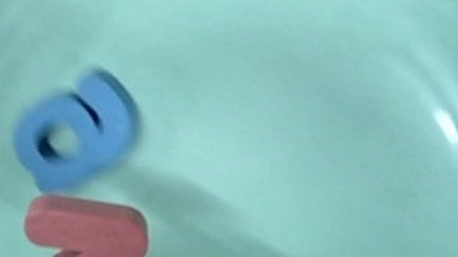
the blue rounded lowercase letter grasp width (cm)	2.3
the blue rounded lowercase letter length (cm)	3.4
